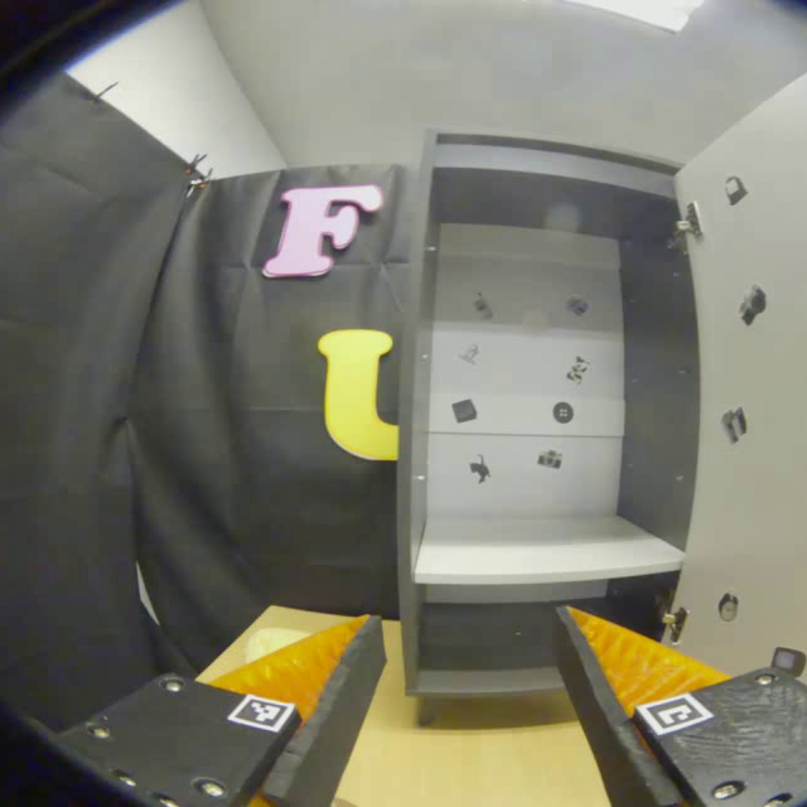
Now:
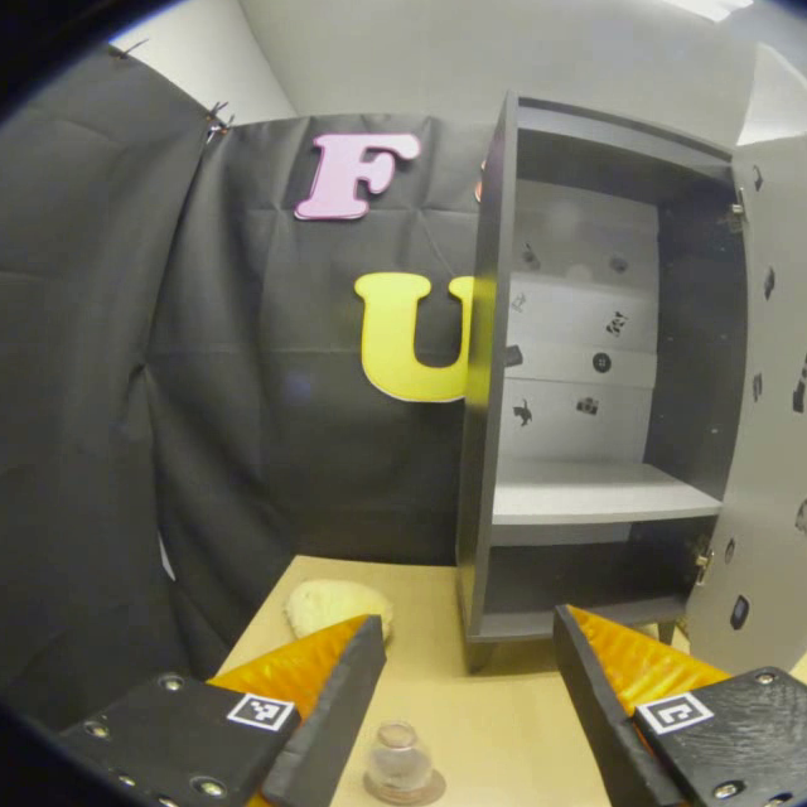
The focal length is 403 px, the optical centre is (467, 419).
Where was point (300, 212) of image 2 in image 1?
[268, 269]
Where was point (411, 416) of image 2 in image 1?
[374, 475]
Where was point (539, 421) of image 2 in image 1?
[497, 478]
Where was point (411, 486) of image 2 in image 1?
[377, 542]
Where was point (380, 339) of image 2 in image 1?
[342, 397]
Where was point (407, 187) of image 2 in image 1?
[370, 241]
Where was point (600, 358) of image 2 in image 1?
[561, 408]
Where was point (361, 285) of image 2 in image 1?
[324, 343]
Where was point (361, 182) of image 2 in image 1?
[325, 237]
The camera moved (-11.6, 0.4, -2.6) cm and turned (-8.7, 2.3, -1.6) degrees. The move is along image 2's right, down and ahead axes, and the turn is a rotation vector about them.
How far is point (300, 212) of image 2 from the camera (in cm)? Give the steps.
In image 1: (268, 269)
Lens distortion: too large to triangulate
Depth by eye ≈ 81.2 cm
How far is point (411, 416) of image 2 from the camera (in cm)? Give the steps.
In image 1: (374, 475)
Lens distortion: too large to triangulate
Depth by eye ≈ 88.7 cm
